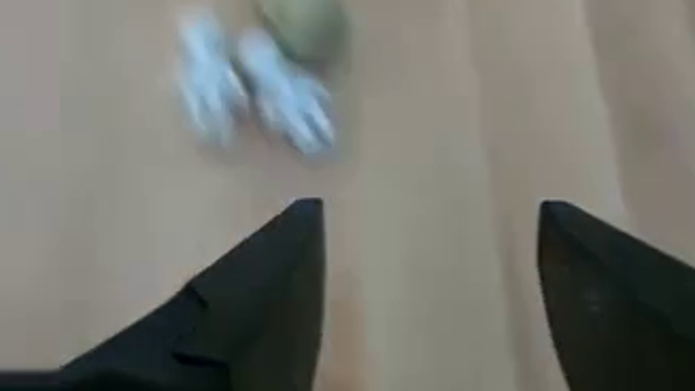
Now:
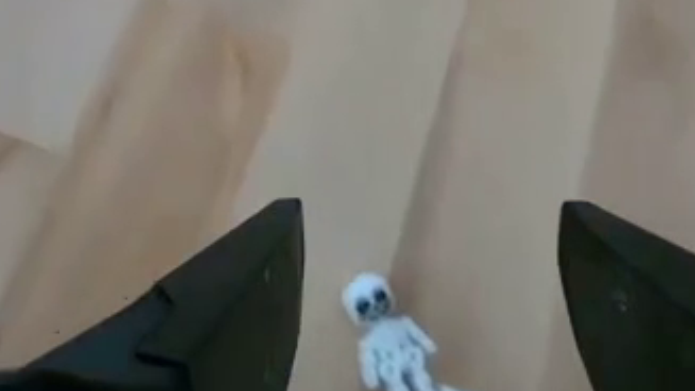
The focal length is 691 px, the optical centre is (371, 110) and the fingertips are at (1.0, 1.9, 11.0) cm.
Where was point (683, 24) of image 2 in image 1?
[660, 102]
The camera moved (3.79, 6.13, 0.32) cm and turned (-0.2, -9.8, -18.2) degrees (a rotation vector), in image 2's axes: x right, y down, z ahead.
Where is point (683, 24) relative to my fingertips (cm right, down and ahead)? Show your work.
Same point in image 1: (660, 102)
Lens distortion: small
With the camera's turn undone = (660, 102) rotated by (0.2, 9.8, 18.2) degrees = (796, 218)
Parallax in y = 218 - 24 = 194 px
Pixels from centre = 218 - 110 = 108 px
Depth = (focal length · move down - pixels from centre · move ahead) / parallax = (691 · 6.13 - 108 · 0.32) / 194 = (4235.83 - 34.56) / 194 = 4201.27 / 194 = 21.7 cm
Right of the camera = (x - centre x) · depth / focal length = (683 - 371) · 21.7 / 691 = 9.8 cm
Down from the camera = (y - centre y) · depth / focal length = (24 - 110) · 21.7 / 691 = -2.7 cm
From the fingertips = (right, down, depth) - fingertips = (9.8, -2.7, 21.7) - (1.0, 1.9, 11.0) = (8.8, -4.6, 10.7) cm
Between the fingers? no
